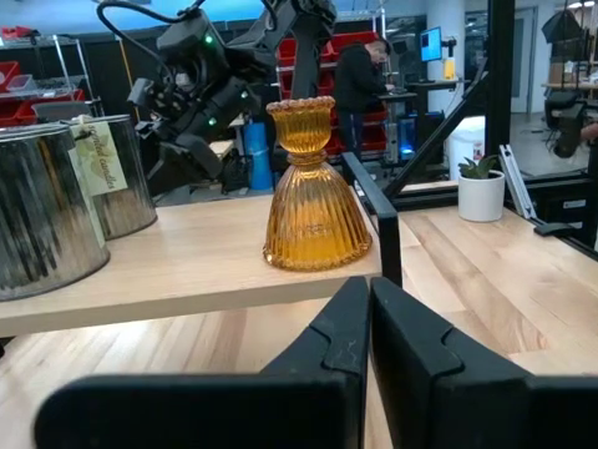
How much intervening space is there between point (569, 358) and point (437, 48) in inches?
149.75

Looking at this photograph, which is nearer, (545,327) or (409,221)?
(545,327)

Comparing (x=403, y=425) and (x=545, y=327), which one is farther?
(x=545, y=327)

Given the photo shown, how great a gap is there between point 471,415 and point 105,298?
22.6 centimetres

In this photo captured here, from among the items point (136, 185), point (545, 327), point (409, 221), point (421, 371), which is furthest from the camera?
point (409, 221)

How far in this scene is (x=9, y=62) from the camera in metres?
3.59

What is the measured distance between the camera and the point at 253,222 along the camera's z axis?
324 mm

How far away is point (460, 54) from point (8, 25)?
387.5 cm

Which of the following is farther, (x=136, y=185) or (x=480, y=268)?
(x=480, y=268)

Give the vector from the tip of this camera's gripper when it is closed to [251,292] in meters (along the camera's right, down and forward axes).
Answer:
(-0.044, 0.016, 0.110)

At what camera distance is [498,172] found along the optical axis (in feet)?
2.21

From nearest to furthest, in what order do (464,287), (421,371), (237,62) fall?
1. (421,371)
2. (464,287)
3. (237,62)

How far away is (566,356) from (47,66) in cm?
436.7

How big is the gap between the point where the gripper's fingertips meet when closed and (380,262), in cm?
11.7

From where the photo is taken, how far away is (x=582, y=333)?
1.197 ft

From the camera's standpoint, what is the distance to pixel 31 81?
140.85 inches

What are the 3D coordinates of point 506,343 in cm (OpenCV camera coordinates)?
(19.8, 11.4, 36.8)

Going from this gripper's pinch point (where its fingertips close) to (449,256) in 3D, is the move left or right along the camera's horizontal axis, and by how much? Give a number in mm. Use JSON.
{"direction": "right", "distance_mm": 196}

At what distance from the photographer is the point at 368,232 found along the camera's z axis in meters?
0.24

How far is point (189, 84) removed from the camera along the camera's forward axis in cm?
50.2

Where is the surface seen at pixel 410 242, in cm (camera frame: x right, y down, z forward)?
(17.7, 2.9, 62.5)

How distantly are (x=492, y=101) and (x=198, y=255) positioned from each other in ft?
2.13

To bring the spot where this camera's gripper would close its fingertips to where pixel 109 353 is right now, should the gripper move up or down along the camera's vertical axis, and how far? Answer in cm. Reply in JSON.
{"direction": "down", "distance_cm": 11.5}

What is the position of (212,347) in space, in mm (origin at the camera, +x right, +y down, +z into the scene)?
(-88, 127, 423)

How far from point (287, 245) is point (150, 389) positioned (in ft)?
0.65

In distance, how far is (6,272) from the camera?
0.774 ft

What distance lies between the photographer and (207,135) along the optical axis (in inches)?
20.30
